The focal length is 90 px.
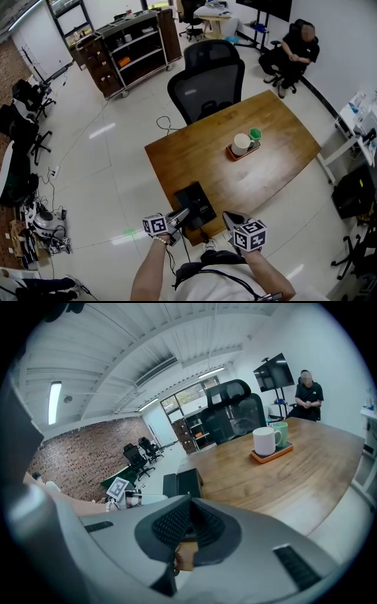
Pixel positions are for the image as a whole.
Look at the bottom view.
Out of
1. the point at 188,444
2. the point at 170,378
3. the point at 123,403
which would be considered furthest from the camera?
the point at 170,378

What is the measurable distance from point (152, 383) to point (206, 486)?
311.5 cm

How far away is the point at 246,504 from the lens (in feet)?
0.590

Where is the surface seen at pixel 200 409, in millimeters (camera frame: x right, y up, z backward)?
(235, 927, -1795)

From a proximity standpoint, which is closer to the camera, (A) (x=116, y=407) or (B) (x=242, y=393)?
(B) (x=242, y=393)

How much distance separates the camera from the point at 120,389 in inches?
74.73

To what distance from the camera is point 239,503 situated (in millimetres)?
193

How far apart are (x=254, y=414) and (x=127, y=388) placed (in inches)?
129.74

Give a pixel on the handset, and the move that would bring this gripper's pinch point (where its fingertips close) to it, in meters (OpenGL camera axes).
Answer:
(170, 485), offset (-0.054, -0.047, -0.156)

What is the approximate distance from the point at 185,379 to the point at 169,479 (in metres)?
4.509

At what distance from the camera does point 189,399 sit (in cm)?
394.2

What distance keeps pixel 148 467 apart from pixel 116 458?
46.19 inches

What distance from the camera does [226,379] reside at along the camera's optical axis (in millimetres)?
2993

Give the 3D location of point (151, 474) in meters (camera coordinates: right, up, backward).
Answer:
(-1.087, -0.632, -2.356)

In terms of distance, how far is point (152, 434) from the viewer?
4784mm

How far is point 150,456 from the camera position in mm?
3384

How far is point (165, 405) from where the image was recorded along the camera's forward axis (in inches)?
165.02

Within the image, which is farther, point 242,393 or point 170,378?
point 170,378
